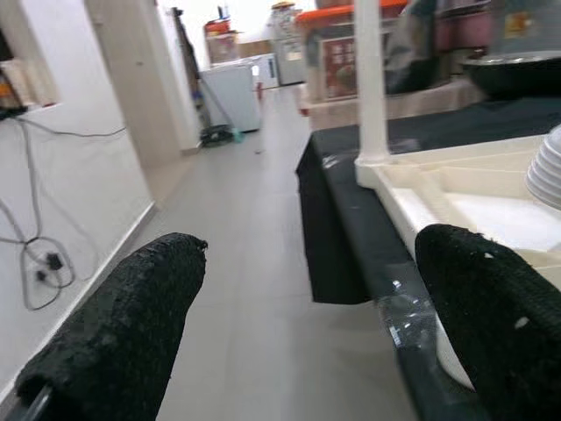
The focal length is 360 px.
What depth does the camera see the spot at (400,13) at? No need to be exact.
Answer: The camera is 105 centimetres from the spot at (400,13).
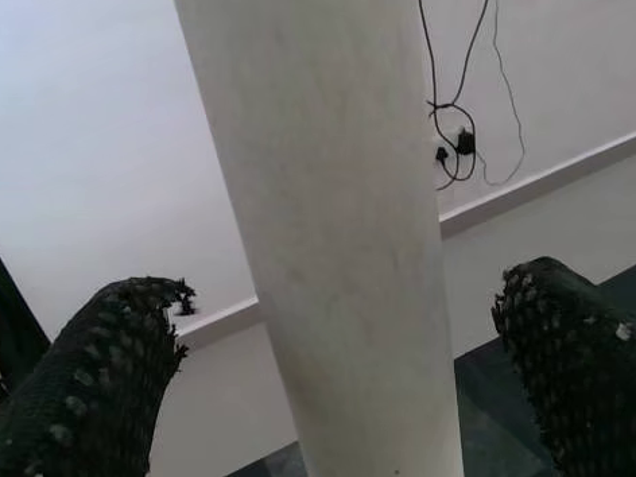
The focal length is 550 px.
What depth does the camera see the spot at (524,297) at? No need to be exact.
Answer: The camera is 9 centimetres from the spot at (524,297).
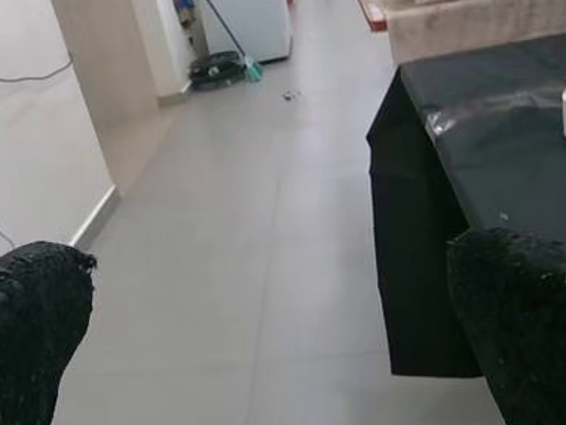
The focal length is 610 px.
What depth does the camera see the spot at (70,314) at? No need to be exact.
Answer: The camera is 9 centimetres from the spot at (70,314).
